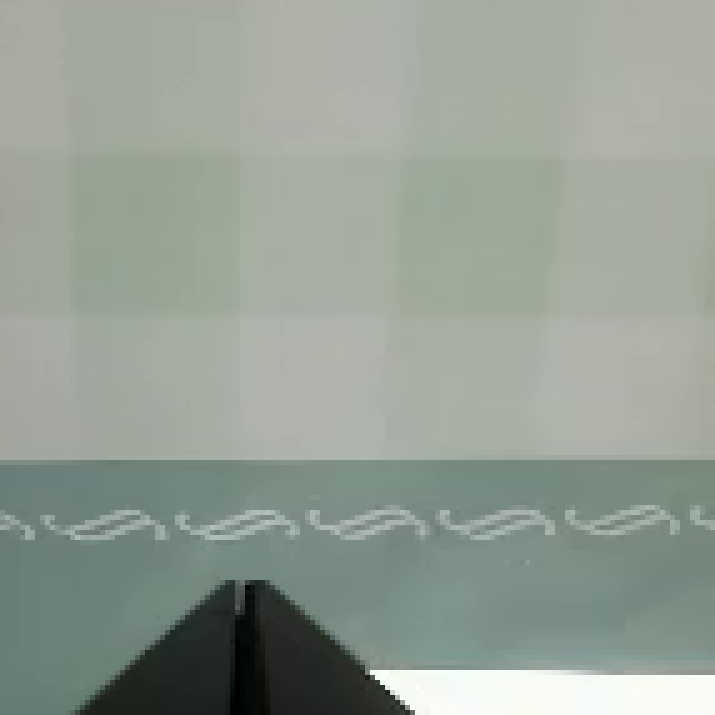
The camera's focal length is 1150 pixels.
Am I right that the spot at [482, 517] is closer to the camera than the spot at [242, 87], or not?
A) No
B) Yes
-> A) No
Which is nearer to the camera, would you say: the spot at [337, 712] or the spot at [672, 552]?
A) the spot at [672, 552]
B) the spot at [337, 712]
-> B) the spot at [337, 712]
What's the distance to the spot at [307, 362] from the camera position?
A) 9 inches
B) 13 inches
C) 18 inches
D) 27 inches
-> B) 13 inches
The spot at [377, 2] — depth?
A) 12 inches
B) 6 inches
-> A) 12 inches
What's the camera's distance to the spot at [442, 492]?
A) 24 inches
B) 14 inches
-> B) 14 inches
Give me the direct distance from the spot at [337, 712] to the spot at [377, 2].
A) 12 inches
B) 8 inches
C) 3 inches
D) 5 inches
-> B) 8 inches
